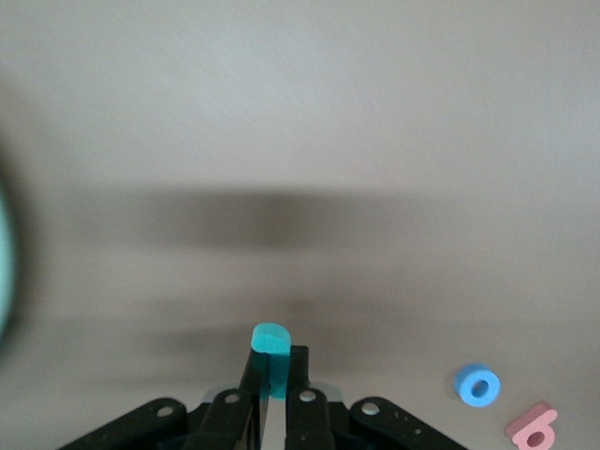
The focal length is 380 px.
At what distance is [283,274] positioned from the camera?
201mm

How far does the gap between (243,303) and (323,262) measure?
0.159 ft

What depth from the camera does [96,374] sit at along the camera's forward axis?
0.202 m

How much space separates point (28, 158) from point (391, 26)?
0.185 metres

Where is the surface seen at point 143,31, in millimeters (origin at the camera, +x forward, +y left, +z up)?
(172, 72, 89)

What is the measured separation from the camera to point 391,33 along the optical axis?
0.182 m

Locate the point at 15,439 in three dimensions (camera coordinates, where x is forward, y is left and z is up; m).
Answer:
(0.205, 0.155, -0.117)

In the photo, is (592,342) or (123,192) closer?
(123,192)

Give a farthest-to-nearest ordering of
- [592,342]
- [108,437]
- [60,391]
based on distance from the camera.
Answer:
[592,342], [60,391], [108,437]

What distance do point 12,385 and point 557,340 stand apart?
0.310m

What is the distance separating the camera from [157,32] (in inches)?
6.80

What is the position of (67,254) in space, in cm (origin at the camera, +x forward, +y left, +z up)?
(18.7, 11.6, -1.5)

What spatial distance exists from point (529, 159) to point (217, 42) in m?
0.172

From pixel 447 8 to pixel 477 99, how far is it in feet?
0.153

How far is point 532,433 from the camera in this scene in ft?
0.770

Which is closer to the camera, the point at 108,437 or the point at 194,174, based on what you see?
the point at 108,437

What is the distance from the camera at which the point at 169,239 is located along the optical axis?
0.628 ft

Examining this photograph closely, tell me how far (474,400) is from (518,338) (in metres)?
0.045

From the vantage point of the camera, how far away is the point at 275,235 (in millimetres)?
196

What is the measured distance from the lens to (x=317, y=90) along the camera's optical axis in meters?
0.184

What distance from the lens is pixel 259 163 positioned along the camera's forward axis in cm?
18.8

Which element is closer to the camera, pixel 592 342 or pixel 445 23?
pixel 445 23

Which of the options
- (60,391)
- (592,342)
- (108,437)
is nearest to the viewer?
(108,437)
